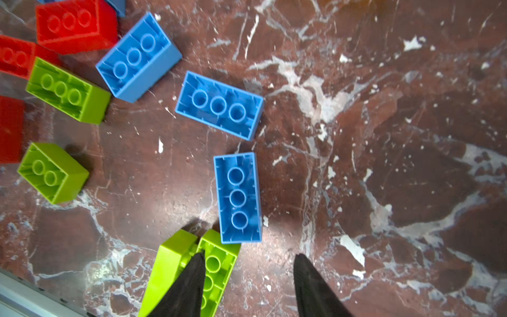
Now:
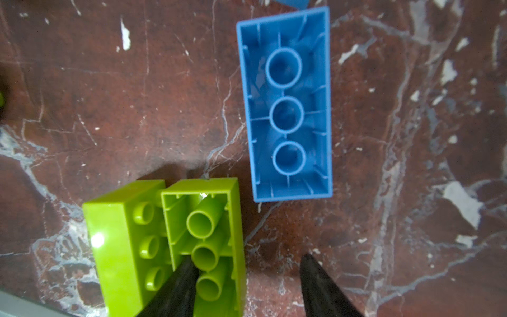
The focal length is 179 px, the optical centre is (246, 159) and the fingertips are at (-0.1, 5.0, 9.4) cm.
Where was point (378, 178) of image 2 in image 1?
[300, 230]
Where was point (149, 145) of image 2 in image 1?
[167, 204]
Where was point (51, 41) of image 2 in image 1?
[121, 146]
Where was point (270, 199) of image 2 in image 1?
[230, 242]
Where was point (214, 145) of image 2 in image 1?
[205, 206]
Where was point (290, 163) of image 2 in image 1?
[242, 222]
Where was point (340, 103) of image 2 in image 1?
[274, 186]
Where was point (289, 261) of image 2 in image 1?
[249, 284]
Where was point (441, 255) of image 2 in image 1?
[345, 284]
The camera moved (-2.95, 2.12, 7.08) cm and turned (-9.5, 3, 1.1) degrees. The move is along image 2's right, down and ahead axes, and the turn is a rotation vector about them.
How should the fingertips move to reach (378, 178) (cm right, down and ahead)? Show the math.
Same point in image 1: (300, 230)
Lens distortion: small
Without the rotation = (300, 230) rotated by (9.5, -3, -1.1) degrees = (289, 196)
Parallax in x = 289 − 378 = -89 px
Pixels from centre = 289 − 246 = 43 px
Depth = (focal length × move right − pixels from centre × move ahead) / parallax = (179 × (-2.95) − 43 × 7.08) / (-89) = (-528.05 − 304.44) / (-89) = -832.49 / (-89) = 9.4 cm
Right of the camera = (x − centre x) × depth / focal length = (378 − 246) × 9.4 / 179 = 6.9 cm
Down from the camera = (y − centre y) × depth / focal length = (178 − 159) × 9.4 / 179 = 1.0 cm
From the fingertips = (right, down, depth) − fingertips = (6.9, 1.0, 9.4) − (-0.1, 5.0, 9.4) = (7.0, -4.0, 0.0) cm
Between the fingers? no
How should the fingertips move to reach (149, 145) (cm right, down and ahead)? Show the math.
Same point in image 1: (167, 204)
Lens distortion: small, but non-square pixels can throw off triangulation
Depth by eye ≈ 10.1 cm
Right of the camera = (x − centre x) × depth / focal length = (149 − 246) × 10.1 / 179 = -5.5 cm
Down from the camera = (y − centre y) × depth / focal length = (145 − 159) × 10.1 / 179 = -0.8 cm
From the fingertips = (right, down, depth) − fingertips = (-5.5, -0.8, 10.1) − (-0.1, 5.0, 9.4) = (-5.4, -5.8, 0.7) cm
Between the fingers? no
